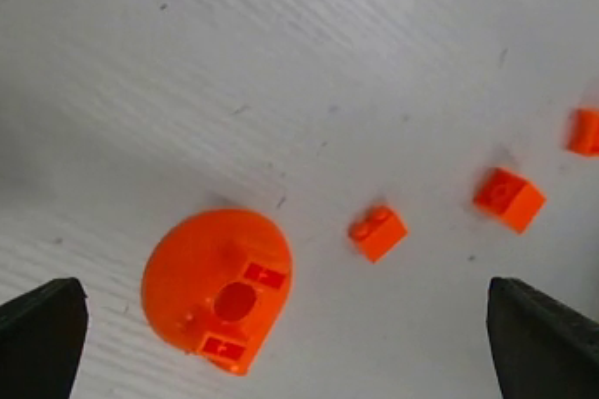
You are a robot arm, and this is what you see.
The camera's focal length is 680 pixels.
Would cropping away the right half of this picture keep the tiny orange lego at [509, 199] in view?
no
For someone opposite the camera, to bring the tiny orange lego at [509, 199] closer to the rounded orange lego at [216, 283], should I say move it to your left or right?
right
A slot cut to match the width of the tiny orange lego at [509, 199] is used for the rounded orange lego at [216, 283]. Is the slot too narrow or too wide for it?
too narrow
